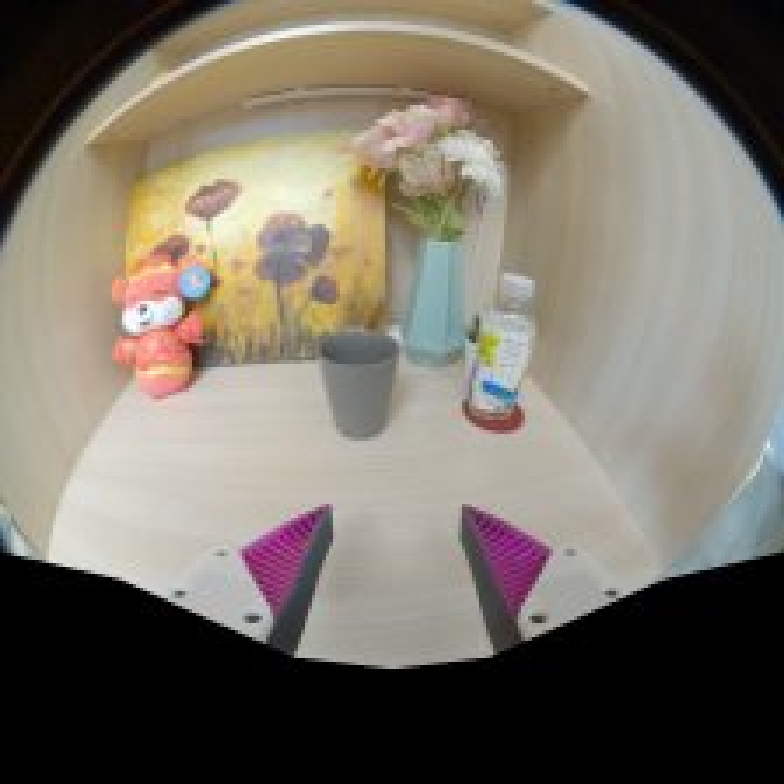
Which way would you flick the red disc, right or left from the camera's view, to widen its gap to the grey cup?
Right.

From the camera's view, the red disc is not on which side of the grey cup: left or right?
Left.

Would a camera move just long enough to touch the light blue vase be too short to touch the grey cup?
No.

